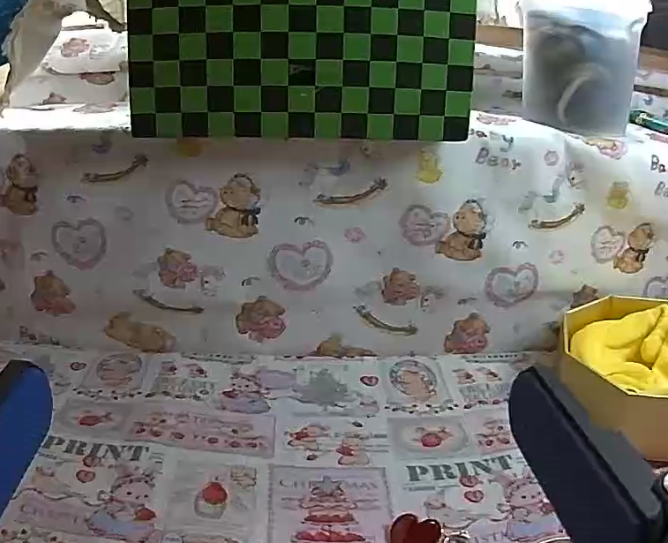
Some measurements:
Where along the depth axis is the printed cloth at (x=191, y=503), counting from the camera?
[a] 127.4 cm
[b] 70.2 cm
[c] 38.7 cm
[d] 21.3 cm
=> d
What depth does the camera see pixel (x=27, y=237) at?
[a] 15.7 cm
[b] 28.8 cm
=> b
Between pixel (x=61, y=399) and pixel (x=508, y=233), which is further from where the shot was taken?
[a] pixel (x=508, y=233)
[b] pixel (x=61, y=399)
=> a
Tell me how far into the scene pixel (x=86, y=314) sits, measured from the camera.
[a] 31.2 cm
[b] 22.1 cm
=> a
